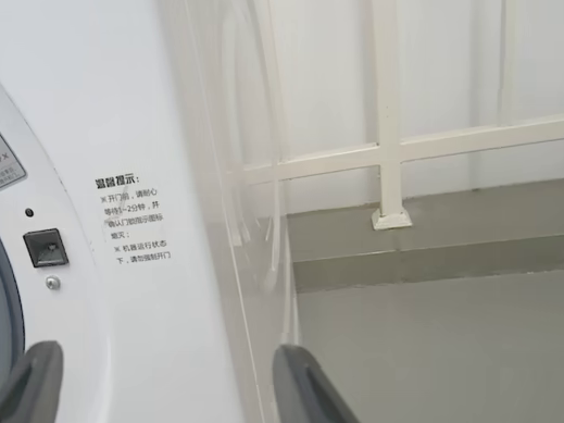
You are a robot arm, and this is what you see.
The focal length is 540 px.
Estimate how far from the lens the surface at <353, 20> is.
a) 135 in
b) 73 in
c) 40 in
Answer:
c
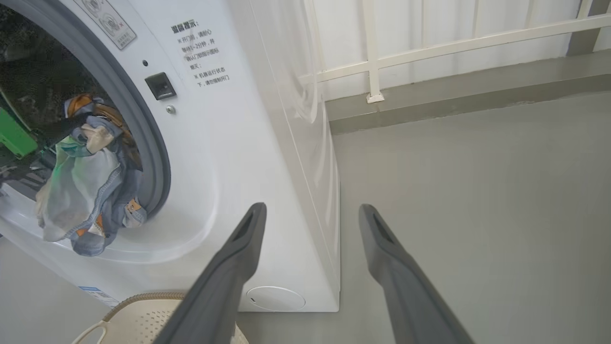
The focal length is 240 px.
Estimate how far from the lens the white railing at <430, 50> is.
a) 33 in
b) 112 in
c) 61 in
Answer:
a
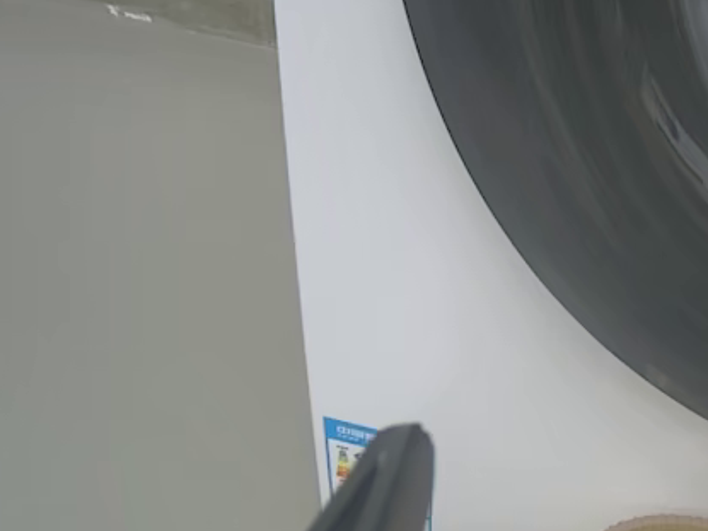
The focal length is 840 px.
Estimate how far from the lens the door at <555, 125> is.
a) 1 in
b) 6 in
c) 12 in
d) 3 in
Answer:
c
